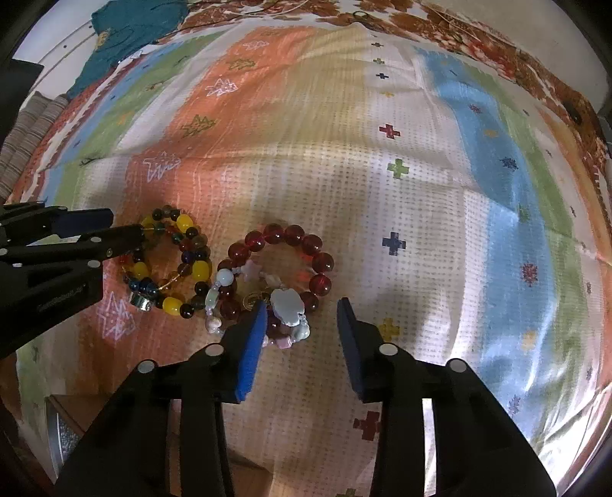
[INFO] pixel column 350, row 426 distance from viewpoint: 4.2 inches
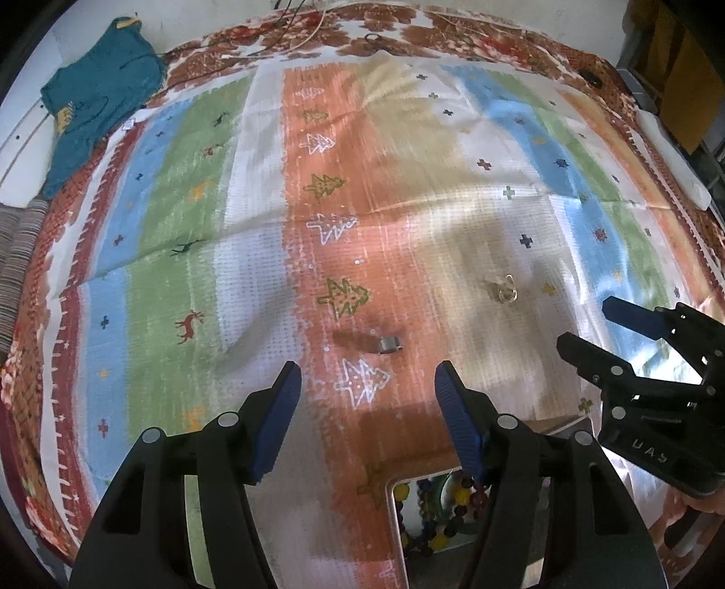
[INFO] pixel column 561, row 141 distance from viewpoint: 13.2 inches
